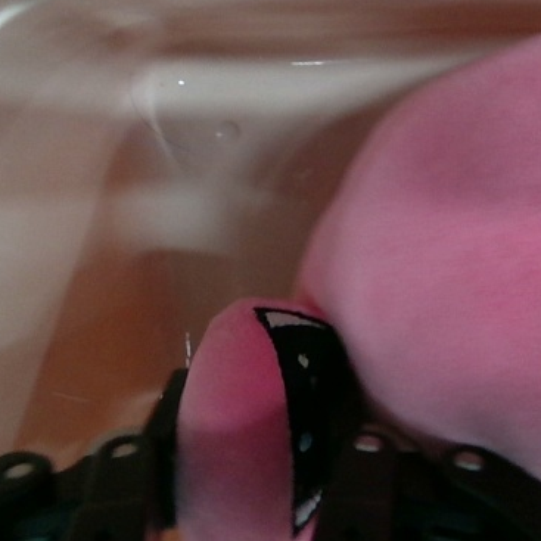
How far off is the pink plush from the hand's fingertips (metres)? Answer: 0.050
